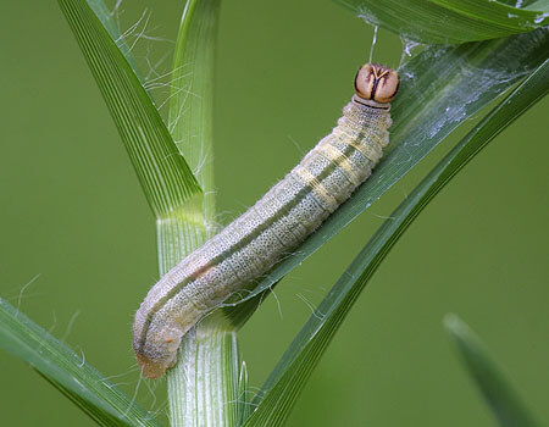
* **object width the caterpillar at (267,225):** 0.4 centimetres
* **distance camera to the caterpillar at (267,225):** 6.9 centimetres
